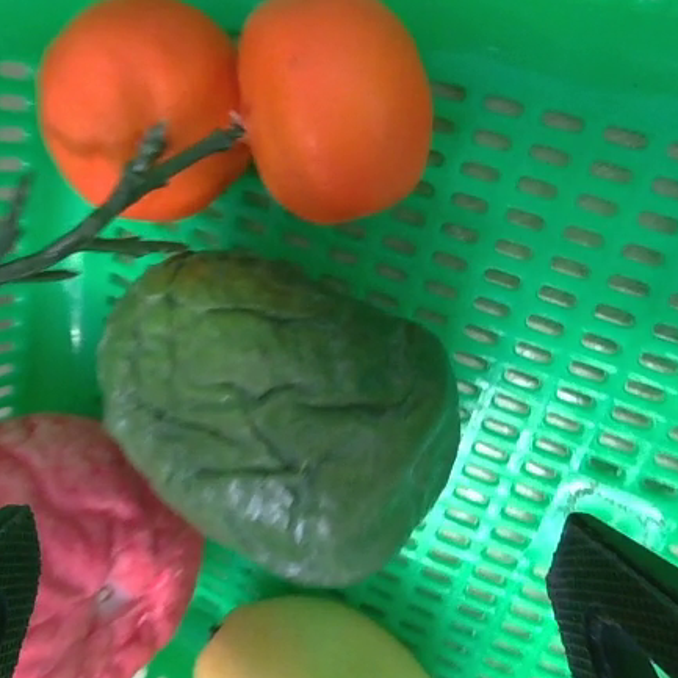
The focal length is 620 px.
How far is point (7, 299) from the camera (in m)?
0.163
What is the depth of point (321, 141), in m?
0.100
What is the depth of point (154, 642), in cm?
15.9
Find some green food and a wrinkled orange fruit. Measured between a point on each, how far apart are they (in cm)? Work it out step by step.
Green food: at (285, 412), depth ≈ 10.1 cm
Wrinkled orange fruit: at (140, 60), depth ≈ 11.1 cm
Offset in the image plane ≈ 6.7 cm
Depth offset = 11.1 - 10.1 = 1.0 cm
Total distance = sqrt(offset in the image plane^2 + depth offset^2) = sqrt(6.7^2 + 1.0^2) = 6.8 cm
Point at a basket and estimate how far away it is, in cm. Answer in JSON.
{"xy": [592, 243], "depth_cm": 12.3}
